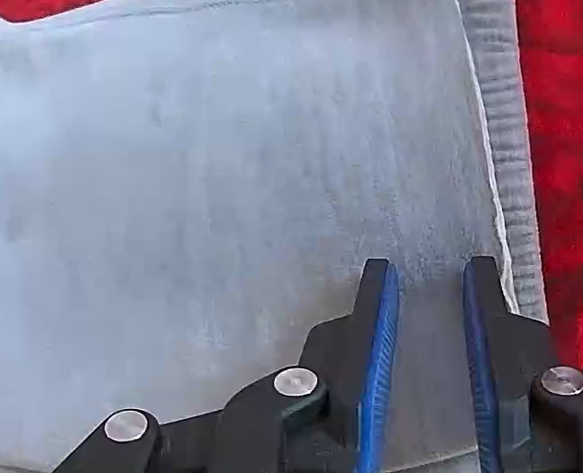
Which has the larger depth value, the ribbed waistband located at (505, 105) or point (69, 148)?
Point (69, 148).
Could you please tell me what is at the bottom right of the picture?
It is a black gripper with two fingers that have blue inner pads.
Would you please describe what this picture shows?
A black gripper with blue pads is held over a light grey piece of fabric that lies on a red cloth.
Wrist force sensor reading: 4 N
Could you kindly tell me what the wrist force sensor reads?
The wrist force sensor reads 4 N.
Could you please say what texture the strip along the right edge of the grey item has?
It has a ribbed texture with many small horizontal ridges.
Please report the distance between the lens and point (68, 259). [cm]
Approximately 16.5 cm.
